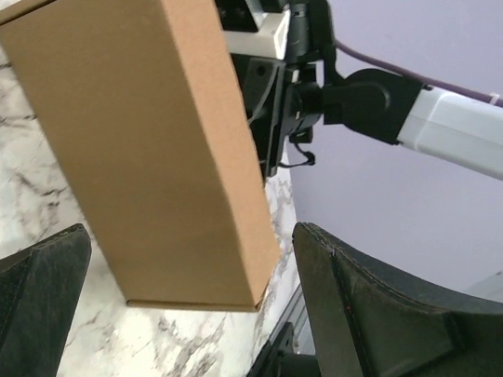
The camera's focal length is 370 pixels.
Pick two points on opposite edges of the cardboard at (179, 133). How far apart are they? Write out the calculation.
Physical size ≈ 10.6 cm
Edges: (72, 187), (242, 103)
Apparent size = √((242 − 72)² + (187 − 103)²) = 190 px
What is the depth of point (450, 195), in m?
0.64
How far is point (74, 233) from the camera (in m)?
0.13
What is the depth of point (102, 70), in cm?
16.3
